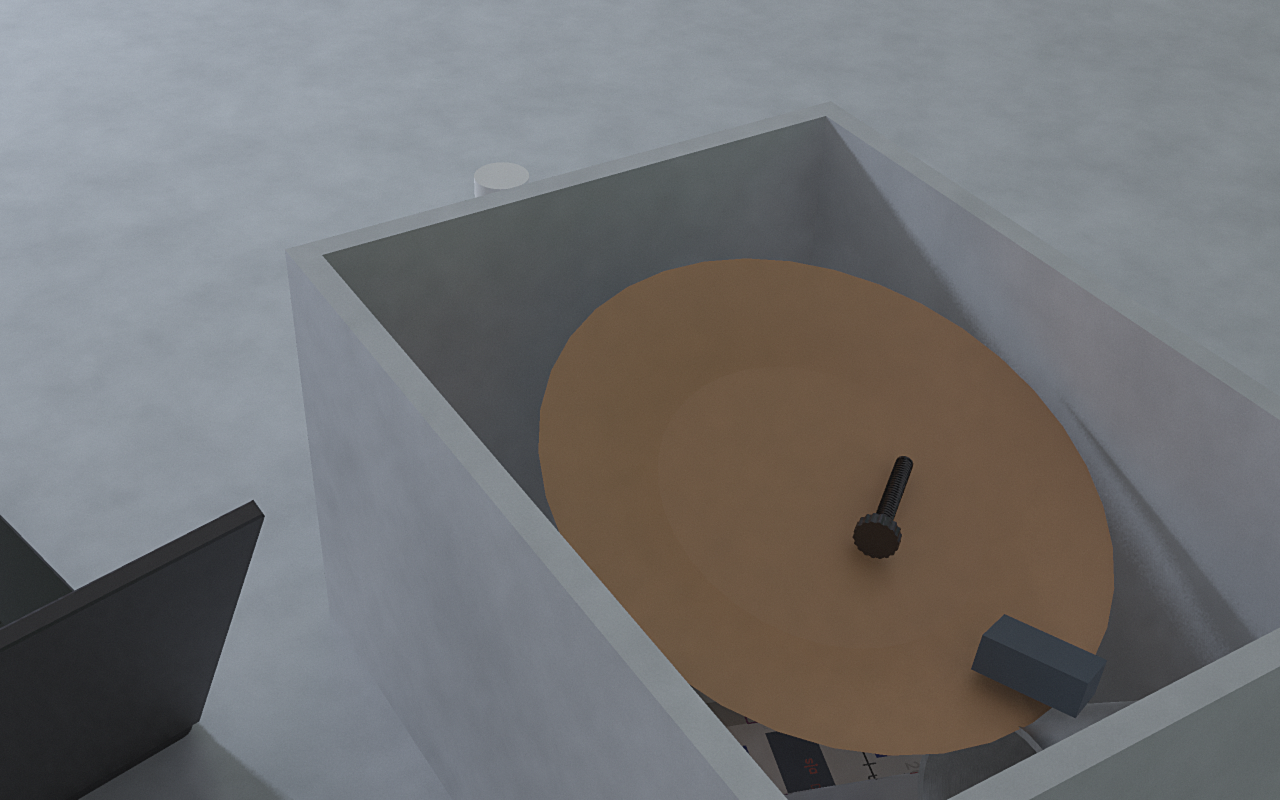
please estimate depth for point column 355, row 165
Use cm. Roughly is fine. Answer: 125 centimetres
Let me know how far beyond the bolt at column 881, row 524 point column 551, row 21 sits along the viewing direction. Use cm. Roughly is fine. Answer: 80 centimetres
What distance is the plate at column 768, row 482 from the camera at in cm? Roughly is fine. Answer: 69 centimetres
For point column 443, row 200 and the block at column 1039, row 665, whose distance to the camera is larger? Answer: point column 443, row 200
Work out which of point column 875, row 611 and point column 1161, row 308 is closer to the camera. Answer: point column 875, row 611
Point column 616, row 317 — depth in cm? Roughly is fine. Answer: 71 centimetres
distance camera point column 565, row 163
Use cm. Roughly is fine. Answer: 126 centimetres
